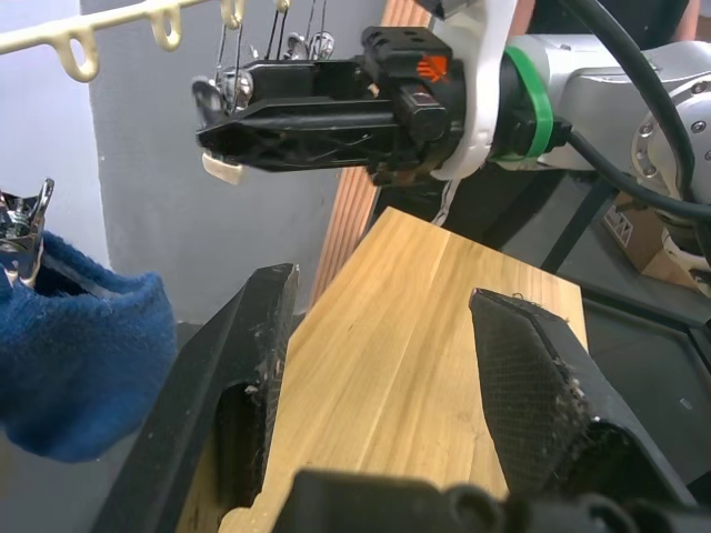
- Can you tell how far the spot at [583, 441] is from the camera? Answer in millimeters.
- 61 millimeters.
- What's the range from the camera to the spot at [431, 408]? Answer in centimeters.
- 37.5 centimeters, roughly.
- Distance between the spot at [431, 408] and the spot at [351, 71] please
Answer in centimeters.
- roughly 29.1 centimeters
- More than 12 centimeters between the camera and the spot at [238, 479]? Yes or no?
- no
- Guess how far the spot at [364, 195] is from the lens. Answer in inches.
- 21.6 inches, roughly.
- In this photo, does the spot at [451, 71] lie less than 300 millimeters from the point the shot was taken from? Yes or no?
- yes
